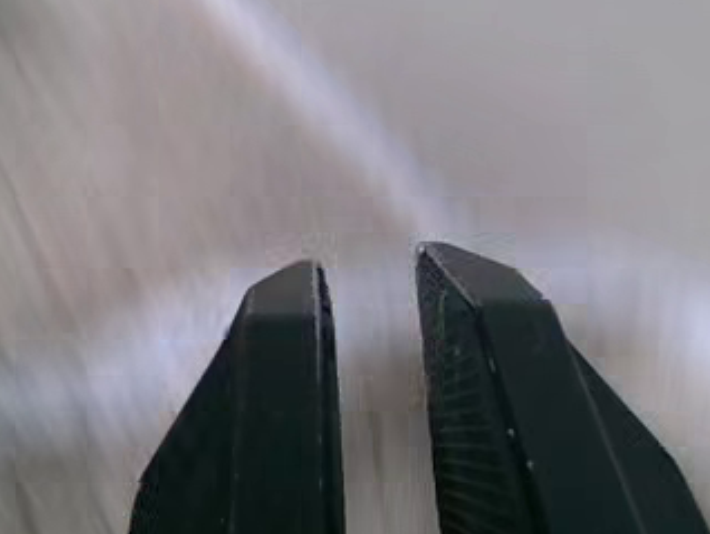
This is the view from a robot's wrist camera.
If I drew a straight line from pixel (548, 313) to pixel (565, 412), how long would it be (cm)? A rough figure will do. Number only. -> 1
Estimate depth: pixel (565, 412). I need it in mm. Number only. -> 69
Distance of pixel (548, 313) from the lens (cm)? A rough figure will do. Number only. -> 8
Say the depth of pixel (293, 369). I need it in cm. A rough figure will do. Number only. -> 7
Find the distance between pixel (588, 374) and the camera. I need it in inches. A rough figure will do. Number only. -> 3
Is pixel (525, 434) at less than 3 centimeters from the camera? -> no
